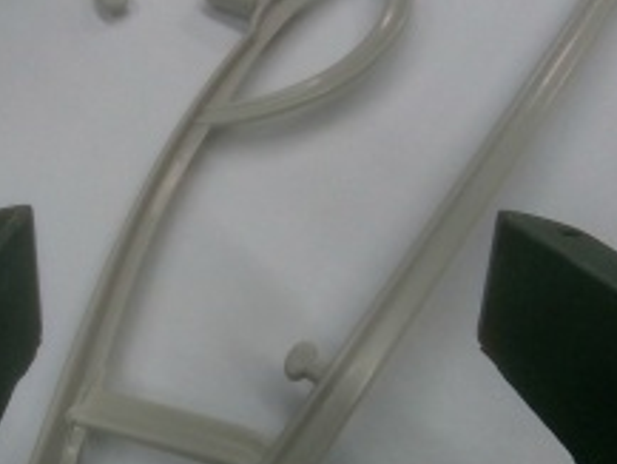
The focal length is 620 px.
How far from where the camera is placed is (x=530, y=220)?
98 millimetres

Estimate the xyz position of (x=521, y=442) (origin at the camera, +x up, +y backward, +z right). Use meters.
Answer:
(-0.053, -0.170, 0.053)

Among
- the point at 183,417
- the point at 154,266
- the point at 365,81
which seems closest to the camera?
the point at 183,417

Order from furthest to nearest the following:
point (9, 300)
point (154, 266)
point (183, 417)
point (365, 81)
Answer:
point (365, 81), point (154, 266), point (183, 417), point (9, 300)

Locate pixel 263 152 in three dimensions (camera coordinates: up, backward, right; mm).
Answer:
(28, -214, -16)

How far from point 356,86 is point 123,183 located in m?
0.091

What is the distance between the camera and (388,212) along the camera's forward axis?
8.00 inches

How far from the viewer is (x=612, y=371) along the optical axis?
8.1 centimetres

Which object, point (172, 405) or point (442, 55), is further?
point (442, 55)

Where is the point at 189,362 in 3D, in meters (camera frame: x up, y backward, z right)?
(-0.037, -0.176, -0.034)

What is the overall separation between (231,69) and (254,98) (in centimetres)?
1.8

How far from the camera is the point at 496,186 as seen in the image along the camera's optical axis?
208mm

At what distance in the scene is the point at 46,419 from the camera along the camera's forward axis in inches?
6.27

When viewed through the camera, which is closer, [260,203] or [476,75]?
[260,203]

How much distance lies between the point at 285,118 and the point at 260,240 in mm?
50

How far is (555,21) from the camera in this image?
0.813 ft

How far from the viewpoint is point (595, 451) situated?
3.32 inches

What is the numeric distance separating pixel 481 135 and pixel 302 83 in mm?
64

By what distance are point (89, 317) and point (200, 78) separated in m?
0.103

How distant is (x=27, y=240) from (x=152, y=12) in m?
0.190

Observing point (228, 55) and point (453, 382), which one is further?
point (228, 55)

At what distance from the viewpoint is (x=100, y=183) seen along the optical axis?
20.5cm

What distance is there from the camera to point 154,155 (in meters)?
0.212
